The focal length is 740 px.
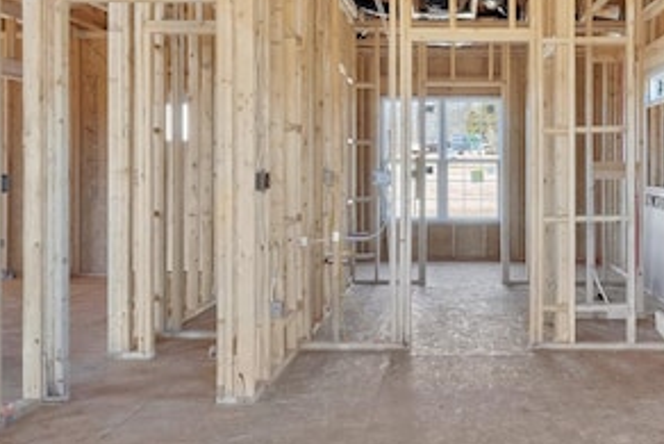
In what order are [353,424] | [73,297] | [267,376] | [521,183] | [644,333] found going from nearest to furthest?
[353,424], [267,376], [644,333], [73,297], [521,183]

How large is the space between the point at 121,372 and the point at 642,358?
366 cm

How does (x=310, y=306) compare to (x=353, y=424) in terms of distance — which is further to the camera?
(x=310, y=306)

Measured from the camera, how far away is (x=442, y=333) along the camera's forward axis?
20.6 feet

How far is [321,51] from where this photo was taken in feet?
21.5

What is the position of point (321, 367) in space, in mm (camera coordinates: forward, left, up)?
(5421, 40, -1001)

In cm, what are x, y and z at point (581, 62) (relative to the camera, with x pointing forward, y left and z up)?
(907, -320, 204)

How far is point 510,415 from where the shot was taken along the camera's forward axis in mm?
4234

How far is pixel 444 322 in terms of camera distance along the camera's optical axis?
21.9ft

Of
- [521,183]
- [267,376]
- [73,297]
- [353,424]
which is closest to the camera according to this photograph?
[353,424]

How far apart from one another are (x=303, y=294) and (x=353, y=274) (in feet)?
10.3

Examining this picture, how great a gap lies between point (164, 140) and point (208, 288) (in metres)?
1.88

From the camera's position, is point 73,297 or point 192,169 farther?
point 73,297

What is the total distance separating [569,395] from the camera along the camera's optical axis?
4.54m

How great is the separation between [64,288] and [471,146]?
661cm

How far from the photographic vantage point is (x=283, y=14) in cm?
520

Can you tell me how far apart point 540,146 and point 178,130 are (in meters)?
3.07

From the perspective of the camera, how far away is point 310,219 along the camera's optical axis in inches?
245

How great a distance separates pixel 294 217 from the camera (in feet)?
18.7

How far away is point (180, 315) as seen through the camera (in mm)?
6832

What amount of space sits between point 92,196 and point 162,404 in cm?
595

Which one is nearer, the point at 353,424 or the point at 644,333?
the point at 353,424

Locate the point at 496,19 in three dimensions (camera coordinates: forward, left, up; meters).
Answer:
(8.89, -2.06, 2.52)
